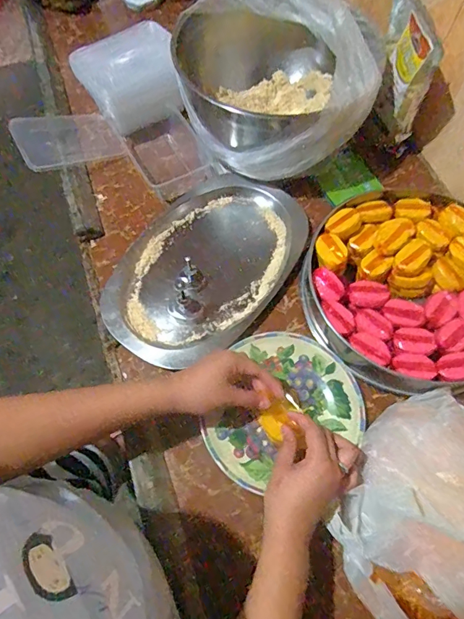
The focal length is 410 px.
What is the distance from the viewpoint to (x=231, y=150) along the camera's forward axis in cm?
63.7

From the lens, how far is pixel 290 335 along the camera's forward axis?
562 mm

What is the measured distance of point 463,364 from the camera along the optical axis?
0.502 meters

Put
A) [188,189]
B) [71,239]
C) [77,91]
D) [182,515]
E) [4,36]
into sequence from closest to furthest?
1. [182,515]
2. [71,239]
3. [188,189]
4. [77,91]
5. [4,36]

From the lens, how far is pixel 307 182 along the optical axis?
675 mm

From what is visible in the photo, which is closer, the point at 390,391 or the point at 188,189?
the point at 390,391

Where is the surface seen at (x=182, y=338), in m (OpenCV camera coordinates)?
(-0.071, 0.041, 0.582)

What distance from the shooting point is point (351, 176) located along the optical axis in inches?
27.18

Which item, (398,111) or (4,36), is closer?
(398,111)

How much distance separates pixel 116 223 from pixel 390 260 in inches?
16.55

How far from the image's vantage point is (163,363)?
55.8 cm

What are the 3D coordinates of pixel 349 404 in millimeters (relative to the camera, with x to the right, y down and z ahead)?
(151, 122, 526)

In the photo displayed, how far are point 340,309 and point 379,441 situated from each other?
17.2 centimetres

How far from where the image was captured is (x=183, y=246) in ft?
2.109

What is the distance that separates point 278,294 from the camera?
23.84 inches

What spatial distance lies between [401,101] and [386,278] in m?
0.273

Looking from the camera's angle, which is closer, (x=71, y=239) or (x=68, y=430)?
(x=68, y=430)

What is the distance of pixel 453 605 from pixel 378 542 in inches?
3.41

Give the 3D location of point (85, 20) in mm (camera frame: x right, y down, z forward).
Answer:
(-317, -623, 901)

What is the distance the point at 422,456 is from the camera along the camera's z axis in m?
0.453

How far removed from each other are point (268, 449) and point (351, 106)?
46.0cm

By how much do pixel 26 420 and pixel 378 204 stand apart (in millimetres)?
533

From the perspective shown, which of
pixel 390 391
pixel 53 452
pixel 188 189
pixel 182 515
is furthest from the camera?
pixel 188 189
